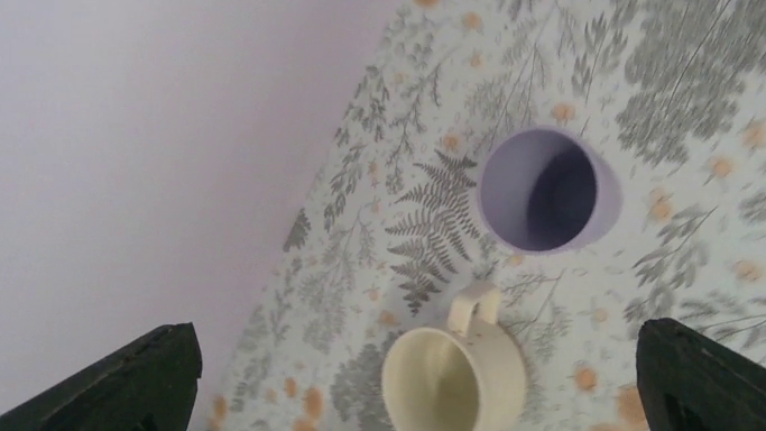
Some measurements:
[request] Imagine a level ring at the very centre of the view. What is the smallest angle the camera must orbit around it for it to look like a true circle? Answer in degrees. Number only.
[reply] 39
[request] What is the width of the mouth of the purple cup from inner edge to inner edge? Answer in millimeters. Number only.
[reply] 71
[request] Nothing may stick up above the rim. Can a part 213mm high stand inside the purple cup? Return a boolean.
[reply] False
